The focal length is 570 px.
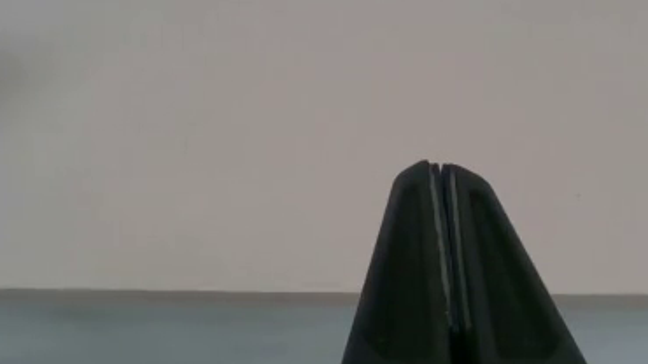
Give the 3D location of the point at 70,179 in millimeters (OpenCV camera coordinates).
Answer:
(-185, -2, 450)

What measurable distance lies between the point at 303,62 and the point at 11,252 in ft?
0.884

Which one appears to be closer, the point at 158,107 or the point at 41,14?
the point at 158,107

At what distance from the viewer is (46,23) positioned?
2.056 feet

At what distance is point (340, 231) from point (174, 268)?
10.9 centimetres

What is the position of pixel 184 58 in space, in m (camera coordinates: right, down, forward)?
(-0.125, -0.113, 0.548)

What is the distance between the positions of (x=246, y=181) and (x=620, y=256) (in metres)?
0.260

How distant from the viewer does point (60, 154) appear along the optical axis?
1.545 feet

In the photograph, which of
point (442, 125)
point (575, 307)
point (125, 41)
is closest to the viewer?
point (575, 307)

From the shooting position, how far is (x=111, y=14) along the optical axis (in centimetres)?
62.6

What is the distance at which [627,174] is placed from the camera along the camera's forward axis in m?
0.377

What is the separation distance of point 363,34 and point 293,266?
264mm

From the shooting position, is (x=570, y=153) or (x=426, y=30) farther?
(x=426, y=30)

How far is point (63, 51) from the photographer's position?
1.911 ft

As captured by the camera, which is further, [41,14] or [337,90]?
[41,14]

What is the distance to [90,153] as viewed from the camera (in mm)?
468

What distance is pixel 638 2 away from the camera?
1.680 feet

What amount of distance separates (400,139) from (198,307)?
18.7 cm

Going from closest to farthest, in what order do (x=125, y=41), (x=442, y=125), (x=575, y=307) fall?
1. (x=575, y=307)
2. (x=442, y=125)
3. (x=125, y=41)

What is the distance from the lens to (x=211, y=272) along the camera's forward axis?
37.5 cm

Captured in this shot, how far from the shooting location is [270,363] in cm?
46.0

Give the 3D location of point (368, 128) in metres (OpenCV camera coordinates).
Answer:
(0.036, -0.042, 0.447)

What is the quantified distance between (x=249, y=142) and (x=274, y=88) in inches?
2.70
